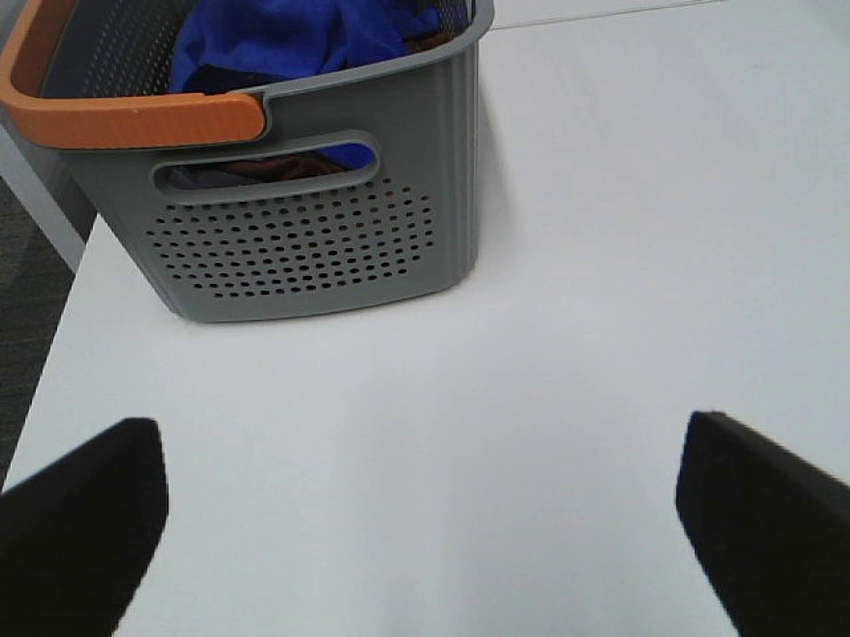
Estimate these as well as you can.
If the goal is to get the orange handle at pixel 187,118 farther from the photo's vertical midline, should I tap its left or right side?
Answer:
right
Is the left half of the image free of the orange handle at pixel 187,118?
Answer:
no
